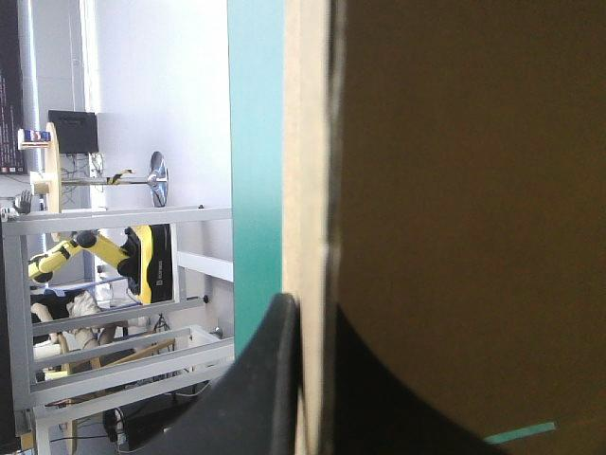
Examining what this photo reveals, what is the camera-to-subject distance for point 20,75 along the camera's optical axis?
15.161ft

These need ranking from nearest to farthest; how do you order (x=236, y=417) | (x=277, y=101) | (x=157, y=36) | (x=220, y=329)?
1. (x=236, y=417)
2. (x=277, y=101)
3. (x=220, y=329)
4. (x=157, y=36)

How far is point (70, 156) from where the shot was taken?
4.865 metres

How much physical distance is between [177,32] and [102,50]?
2.098 metres

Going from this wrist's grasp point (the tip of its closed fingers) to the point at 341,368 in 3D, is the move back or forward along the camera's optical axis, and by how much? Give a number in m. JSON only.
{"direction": "back", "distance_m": 0.039}

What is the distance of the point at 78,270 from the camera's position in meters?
4.528

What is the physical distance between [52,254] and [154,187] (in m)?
0.961

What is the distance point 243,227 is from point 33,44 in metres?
5.048

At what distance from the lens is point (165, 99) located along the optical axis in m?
3.754

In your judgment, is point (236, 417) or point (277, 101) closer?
point (236, 417)

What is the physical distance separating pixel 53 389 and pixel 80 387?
10.9 centimetres

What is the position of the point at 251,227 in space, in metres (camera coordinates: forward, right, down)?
(0.557, -0.057, 0.028)

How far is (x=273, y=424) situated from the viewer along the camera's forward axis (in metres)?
0.065

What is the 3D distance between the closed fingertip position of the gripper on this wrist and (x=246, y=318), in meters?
0.475

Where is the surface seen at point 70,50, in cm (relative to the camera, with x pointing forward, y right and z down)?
(482.9, -233.5, -156.8)

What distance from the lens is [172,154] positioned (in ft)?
12.050

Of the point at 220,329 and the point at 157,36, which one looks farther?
the point at 157,36

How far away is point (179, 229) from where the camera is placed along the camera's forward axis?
365.3 centimetres

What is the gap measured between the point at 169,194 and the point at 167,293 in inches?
30.78

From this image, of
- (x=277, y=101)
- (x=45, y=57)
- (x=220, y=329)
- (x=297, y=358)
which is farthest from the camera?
(x=45, y=57)

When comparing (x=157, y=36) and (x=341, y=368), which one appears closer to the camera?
(x=341, y=368)

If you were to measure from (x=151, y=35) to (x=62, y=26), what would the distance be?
1451 millimetres

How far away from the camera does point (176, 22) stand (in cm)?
348.2

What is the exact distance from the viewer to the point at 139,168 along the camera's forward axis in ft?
14.378

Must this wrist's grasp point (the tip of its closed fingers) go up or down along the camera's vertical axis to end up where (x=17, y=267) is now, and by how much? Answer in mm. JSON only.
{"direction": "down", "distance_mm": 218}

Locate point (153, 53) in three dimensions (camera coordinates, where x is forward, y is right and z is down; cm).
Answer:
(390.8, -120.6, -125.0)

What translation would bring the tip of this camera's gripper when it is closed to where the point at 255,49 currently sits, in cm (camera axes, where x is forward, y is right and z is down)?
(40.8, -5.1, -20.5)
